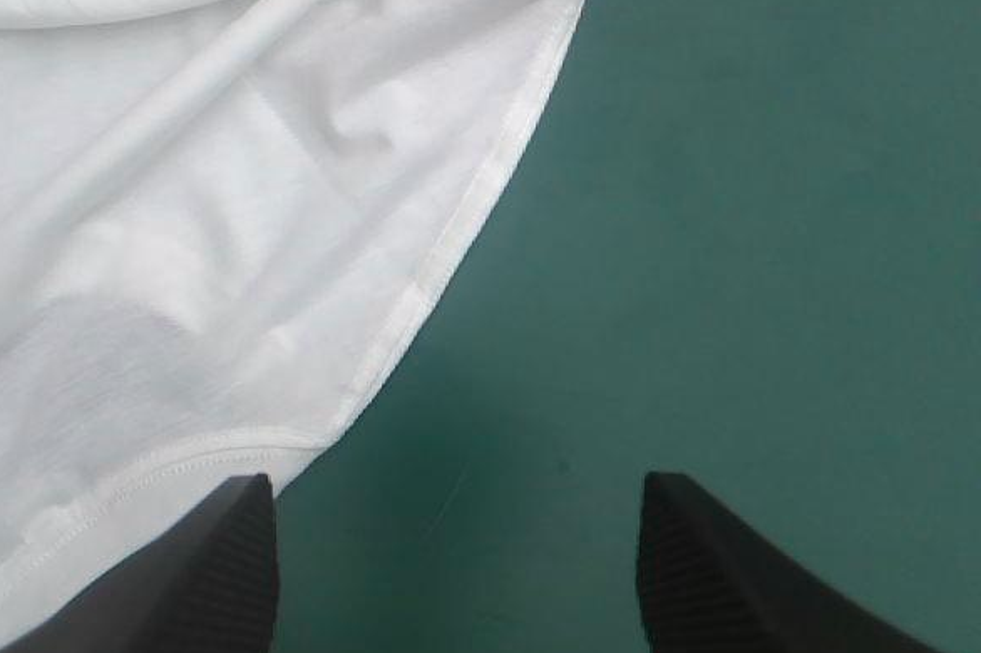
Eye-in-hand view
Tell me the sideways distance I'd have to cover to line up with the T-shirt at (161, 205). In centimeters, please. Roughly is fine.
Left by 10 centimeters

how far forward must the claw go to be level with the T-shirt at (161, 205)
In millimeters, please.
Approx. 167 millimeters

